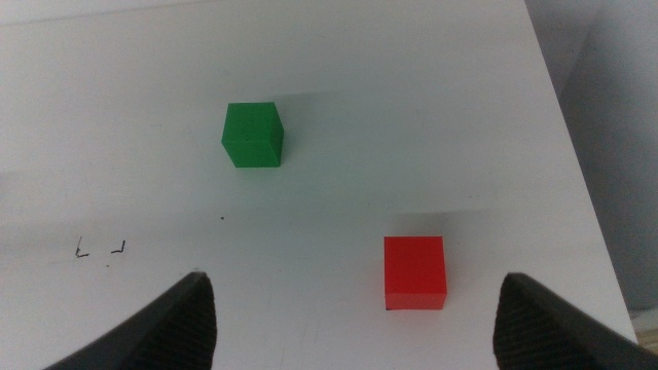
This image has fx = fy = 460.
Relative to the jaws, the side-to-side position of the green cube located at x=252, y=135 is 8.4 centimeters to the left.
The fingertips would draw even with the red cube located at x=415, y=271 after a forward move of 22.6 centimeters.
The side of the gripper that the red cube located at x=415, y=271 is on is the right.
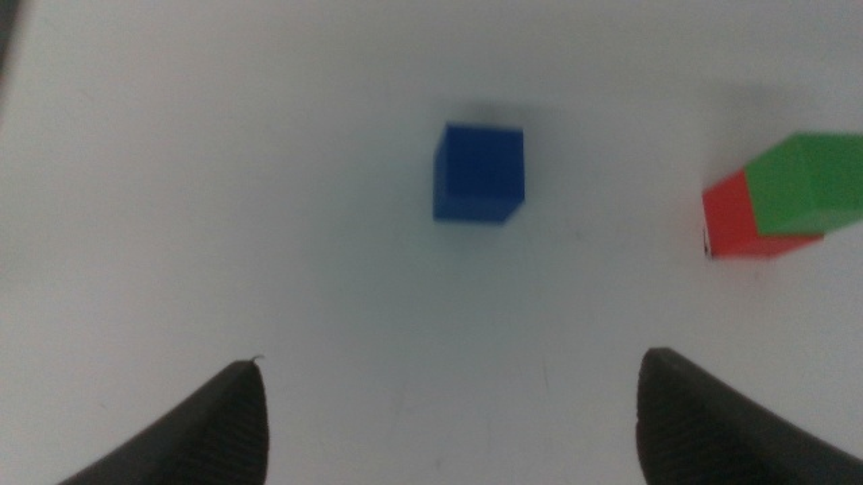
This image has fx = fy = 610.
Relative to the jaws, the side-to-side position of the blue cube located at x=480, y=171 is 2.8 centimeters to the right.
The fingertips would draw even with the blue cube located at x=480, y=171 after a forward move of 27.4 centimeters.
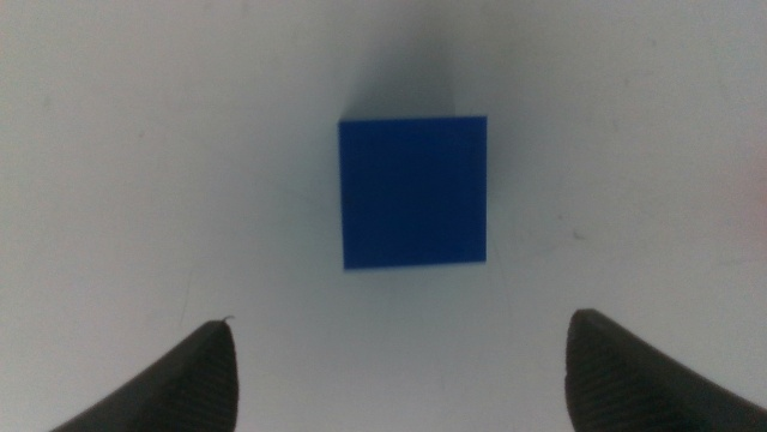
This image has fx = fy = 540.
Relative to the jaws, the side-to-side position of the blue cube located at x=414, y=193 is 0.7 centimeters to the right.
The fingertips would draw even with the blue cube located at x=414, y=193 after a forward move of 7.8 centimeters.
